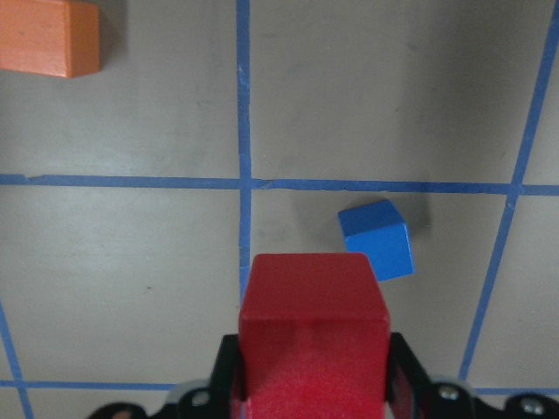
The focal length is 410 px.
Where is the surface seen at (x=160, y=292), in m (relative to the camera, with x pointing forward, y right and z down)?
(0.398, -0.119, 0.082)

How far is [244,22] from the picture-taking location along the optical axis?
305 mm

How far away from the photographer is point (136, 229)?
371 mm

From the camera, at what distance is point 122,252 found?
38.0cm

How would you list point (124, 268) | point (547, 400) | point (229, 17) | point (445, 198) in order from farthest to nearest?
point (124, 268) > point (445, 198) > point (229, 17) > point (547, 400)

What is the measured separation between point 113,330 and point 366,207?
0.28 m

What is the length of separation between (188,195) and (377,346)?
0.26 meters

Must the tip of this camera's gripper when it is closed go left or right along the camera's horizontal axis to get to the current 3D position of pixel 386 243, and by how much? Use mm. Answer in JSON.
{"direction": "right", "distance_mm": 72}

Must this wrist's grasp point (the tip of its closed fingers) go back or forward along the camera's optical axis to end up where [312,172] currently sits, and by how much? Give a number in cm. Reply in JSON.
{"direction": "forward", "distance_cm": 19.1}

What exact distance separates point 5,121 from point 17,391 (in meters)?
0.30

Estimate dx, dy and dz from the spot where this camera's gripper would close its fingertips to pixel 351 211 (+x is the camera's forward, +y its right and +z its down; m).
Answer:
(0.199, 0.050, -0.056)

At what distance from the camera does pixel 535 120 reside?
336 millimetres

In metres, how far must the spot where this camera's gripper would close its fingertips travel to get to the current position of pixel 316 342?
0.03

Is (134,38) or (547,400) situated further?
(134,38)

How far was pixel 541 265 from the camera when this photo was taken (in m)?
0.39

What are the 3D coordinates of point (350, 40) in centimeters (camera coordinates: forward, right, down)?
(31.1, 5.3, -12.9)

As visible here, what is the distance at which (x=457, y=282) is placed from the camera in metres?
0.40

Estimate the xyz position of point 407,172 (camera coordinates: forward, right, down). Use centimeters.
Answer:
(35.2, 10.9, -3.2)

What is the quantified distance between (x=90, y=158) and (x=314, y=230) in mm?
204

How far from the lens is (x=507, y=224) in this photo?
1.223ft

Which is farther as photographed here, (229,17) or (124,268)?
(124,268)

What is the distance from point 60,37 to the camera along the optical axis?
0.26m

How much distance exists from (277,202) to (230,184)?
0.146 feet

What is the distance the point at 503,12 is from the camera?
304mm

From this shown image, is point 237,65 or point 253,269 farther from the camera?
point 237,65

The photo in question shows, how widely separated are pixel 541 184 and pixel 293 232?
8.78 inches

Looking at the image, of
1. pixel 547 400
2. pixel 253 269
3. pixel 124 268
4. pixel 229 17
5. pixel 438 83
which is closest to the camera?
pixel 547 400
